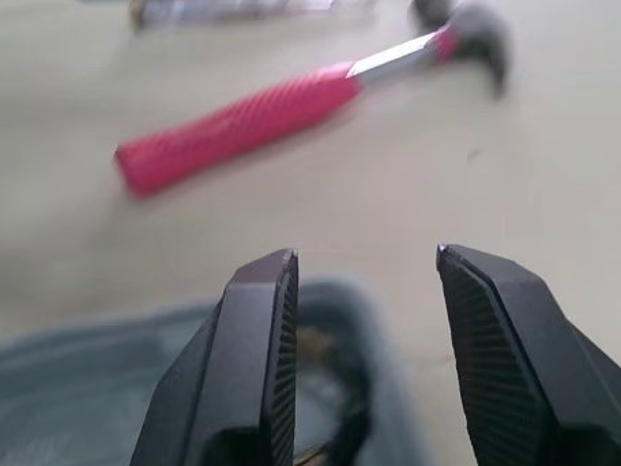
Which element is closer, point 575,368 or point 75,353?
point 575,368

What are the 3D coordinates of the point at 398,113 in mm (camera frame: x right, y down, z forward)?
(39, -53, 235)

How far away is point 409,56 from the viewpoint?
24.1 cm

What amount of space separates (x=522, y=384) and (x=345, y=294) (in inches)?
3.83

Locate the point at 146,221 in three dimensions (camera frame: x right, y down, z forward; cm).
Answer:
(-6.3, -0.5, 20.5)

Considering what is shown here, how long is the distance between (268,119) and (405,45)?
7.8cm

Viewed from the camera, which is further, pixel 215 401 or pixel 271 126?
pixel 271 126

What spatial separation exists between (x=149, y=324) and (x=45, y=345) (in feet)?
0.09

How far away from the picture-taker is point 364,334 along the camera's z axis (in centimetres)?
15.1

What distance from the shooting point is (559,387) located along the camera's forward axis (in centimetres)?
6.2

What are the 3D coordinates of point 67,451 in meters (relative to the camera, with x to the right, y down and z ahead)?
(-0.066, 0.059, 0.145)

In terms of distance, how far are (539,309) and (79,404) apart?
132 mm

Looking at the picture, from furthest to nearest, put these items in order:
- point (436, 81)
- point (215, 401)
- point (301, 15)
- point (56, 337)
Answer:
point (301, 15)
point (436, 81)
point (56, 337)
point (215, 401)

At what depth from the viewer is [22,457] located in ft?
0.47

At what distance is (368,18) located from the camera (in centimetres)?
28.5

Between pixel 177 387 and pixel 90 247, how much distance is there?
0.489 feet

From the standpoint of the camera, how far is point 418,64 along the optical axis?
24.4 cm

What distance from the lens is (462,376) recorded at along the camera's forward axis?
89mm

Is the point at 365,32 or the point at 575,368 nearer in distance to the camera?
the point at 575,368

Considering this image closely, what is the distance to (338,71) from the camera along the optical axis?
0.747ft

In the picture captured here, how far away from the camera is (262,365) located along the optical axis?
66 millimetres

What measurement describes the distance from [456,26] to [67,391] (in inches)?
8.64

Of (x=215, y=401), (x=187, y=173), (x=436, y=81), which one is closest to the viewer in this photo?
(x=215, y=401)
